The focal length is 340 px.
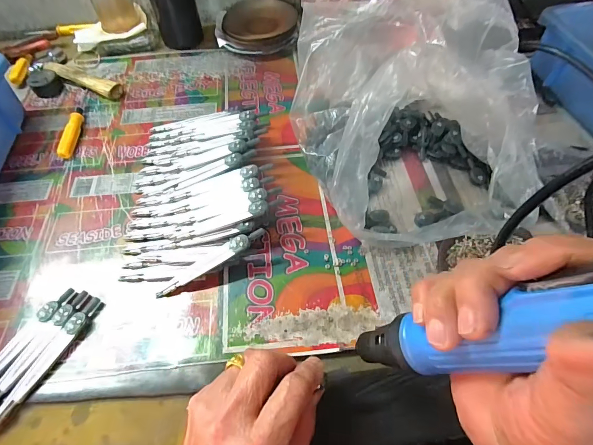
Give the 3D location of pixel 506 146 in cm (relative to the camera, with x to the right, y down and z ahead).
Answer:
(20.8, -7.5, 34.2)

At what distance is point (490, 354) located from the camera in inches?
6.20

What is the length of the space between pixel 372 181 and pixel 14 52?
561 millimetres

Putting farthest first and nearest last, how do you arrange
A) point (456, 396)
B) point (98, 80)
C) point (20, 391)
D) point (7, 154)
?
point (98, 80)
point (7, 154)
point (20, 391)
point (456, 396)

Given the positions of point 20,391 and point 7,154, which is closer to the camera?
point 20,391

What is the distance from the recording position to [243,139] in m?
0.363

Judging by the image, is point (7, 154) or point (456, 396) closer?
point (456, 396)

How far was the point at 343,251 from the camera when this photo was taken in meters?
0.337

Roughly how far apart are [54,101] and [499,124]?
0.552m

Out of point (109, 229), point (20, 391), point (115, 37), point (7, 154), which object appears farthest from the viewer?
point (115, 37)

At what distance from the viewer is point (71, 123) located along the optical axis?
415mm

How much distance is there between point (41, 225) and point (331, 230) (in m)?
0.303

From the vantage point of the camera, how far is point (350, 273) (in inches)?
12.79

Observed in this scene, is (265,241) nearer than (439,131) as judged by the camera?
Yes

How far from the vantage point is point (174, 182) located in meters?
0.361

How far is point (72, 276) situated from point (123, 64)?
352 mm

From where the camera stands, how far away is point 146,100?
1.512 ft

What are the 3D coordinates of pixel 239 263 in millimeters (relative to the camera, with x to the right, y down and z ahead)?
(-55, 39, 329)

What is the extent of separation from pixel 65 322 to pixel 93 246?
0.080 metres

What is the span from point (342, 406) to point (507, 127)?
29.3cm

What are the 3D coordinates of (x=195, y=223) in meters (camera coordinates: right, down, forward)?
(-0.097, 0.000, 0.328)

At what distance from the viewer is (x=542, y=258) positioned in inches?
5.58

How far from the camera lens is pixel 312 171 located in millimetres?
388
